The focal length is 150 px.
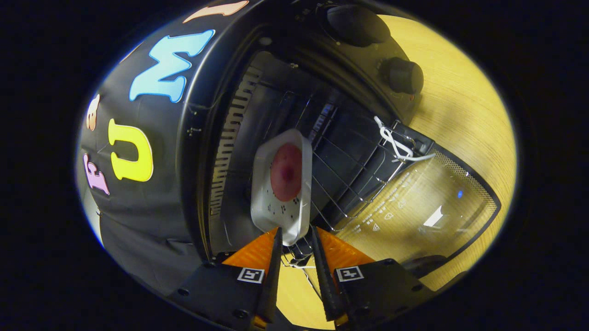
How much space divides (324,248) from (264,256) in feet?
0.15

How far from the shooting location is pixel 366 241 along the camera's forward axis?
0.466 ft

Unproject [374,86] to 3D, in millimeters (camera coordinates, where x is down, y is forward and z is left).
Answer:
(-70, 83, -57)

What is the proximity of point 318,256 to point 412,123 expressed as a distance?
0.18 meters

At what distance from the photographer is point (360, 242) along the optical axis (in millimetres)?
149

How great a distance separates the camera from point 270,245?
10.1 cm

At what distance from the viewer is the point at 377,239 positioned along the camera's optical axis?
13.0 cm

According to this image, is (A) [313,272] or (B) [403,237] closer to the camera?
(B) [403,237]

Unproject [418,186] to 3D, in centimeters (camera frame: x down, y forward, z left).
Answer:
(2.1, 10.9, -11.8)

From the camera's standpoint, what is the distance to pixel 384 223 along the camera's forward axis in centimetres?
13.1

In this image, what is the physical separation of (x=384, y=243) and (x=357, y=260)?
80 mm

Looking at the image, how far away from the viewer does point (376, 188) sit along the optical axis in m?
0.14

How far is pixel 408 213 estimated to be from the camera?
0.362ft

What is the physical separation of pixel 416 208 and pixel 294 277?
0.29 m

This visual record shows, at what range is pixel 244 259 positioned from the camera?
7.6 cm

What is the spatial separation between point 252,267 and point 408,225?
143 mm

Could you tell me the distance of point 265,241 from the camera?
0.11 metres

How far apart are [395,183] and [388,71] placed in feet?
0.41

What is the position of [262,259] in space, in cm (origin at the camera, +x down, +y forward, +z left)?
(7.1, 7.9, 2.4)
